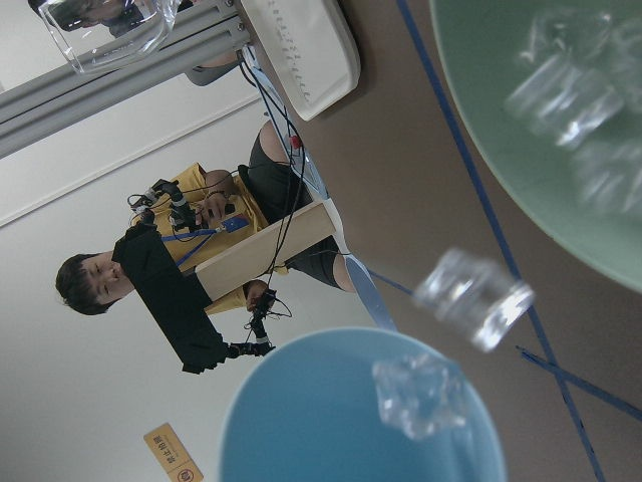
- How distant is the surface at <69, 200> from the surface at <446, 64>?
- 256.9 centimeters.
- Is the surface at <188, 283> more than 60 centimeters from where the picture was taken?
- Yes.
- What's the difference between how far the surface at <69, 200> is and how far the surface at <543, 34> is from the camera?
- 220.5 centimeters.
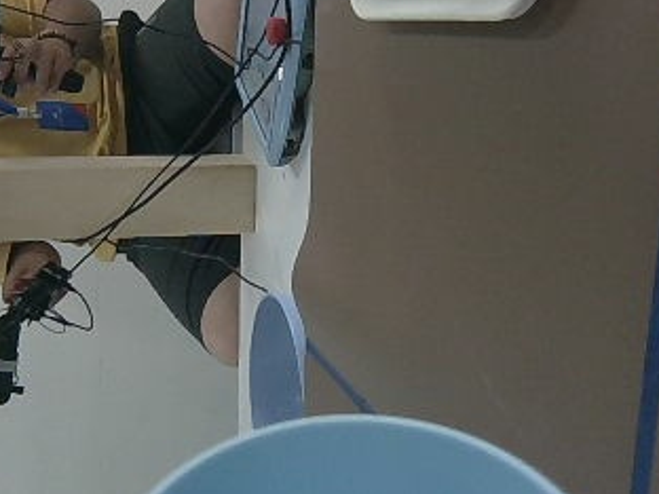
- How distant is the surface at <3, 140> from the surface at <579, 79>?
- 148.6 centimeters.
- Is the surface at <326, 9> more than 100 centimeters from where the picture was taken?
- No.
